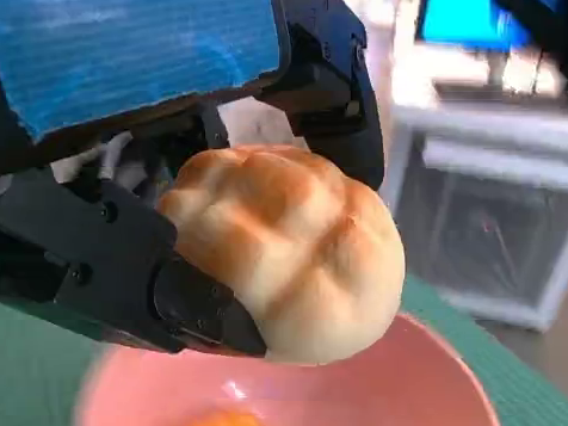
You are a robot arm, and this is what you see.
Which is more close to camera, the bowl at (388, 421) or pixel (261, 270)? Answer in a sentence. Comparing the bowl at (388, 421) and pixel (261, 270), the smaller distance from the camera belongs to pixel (261, 270).
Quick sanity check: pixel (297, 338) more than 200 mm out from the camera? no
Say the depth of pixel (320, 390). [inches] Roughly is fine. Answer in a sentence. The estimated depth of pixel (320, 390) from the camera is 12 in.
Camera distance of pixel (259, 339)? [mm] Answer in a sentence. Along the camera's viewing axis, pixel (259, 339) is 124 mm out.
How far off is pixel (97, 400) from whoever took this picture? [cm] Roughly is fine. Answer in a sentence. Seen from the camera, pixel (97, 400) lies at a depth of 20 cm.
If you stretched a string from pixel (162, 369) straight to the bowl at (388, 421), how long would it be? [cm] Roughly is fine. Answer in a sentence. A straight line from pixel (162, 369) to the bowl at (388, 421) would be 14 cm long.
